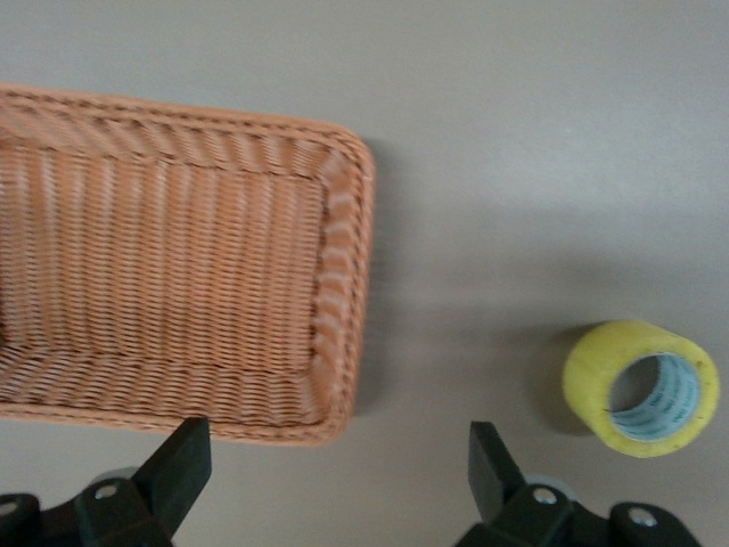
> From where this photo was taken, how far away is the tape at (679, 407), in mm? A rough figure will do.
Approx. 383 mm.
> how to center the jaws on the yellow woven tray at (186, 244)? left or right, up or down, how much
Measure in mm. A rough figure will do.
143 mm left, then 72 mm up.
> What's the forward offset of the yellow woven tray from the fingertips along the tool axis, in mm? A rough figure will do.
Approx. 213 mm.
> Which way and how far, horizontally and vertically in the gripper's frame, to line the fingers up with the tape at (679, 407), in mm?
283 mm right, then 70 mm down.
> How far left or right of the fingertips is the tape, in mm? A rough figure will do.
283 mm right.
